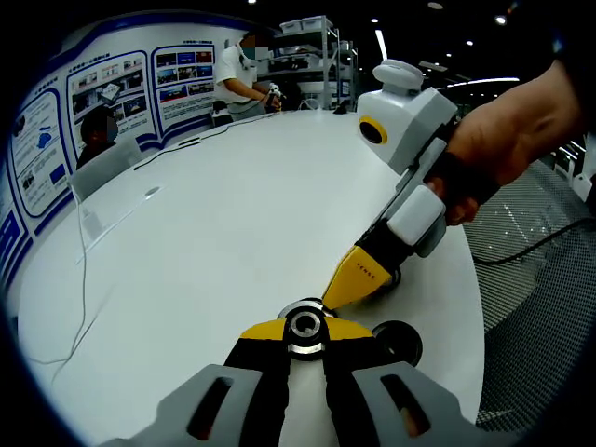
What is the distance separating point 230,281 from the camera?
17.6cm

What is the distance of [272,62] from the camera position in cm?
191.5

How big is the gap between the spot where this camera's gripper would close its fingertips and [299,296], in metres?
0.047

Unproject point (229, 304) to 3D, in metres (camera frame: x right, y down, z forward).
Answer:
(-0.064, 0.066, 0.157)

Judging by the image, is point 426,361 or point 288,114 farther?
point 288,114

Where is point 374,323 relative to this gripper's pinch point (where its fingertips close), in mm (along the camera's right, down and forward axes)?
(54, 17, 22)

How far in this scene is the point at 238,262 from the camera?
0.642 feet

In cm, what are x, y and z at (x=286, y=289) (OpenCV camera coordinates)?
(-1.5, 5.4, 16.9)

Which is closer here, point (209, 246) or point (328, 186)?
point (209, 246)

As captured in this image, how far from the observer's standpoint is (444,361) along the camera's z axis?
0.098 meters

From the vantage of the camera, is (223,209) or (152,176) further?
(152,176)

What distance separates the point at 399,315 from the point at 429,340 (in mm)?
37

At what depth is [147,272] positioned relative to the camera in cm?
18.1

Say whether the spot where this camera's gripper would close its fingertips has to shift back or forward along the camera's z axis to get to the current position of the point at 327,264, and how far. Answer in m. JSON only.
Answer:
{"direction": "forward", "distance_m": 0.074}

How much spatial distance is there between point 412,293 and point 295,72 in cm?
262.5

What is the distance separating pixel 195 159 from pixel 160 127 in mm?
1892

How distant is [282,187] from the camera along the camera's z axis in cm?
31.8

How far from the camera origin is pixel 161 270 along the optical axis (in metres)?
0.184

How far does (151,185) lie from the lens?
0.395 m

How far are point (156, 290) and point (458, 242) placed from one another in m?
0.365

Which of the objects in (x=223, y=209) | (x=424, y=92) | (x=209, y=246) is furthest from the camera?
(x=223, y=209)

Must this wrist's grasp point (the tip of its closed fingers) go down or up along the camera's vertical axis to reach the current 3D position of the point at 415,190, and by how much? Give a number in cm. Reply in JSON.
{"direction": "up", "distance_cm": 8.0}

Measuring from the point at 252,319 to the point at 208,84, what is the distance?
290.2 centimetres

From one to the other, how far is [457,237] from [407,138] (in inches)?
7.03

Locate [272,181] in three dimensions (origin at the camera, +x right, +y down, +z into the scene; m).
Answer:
(-0.054, -0.085, 0.341)

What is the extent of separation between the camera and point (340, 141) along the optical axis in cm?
55.4

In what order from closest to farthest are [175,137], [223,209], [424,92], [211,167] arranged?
[424,92], [223,209], [211,167], [175,137]
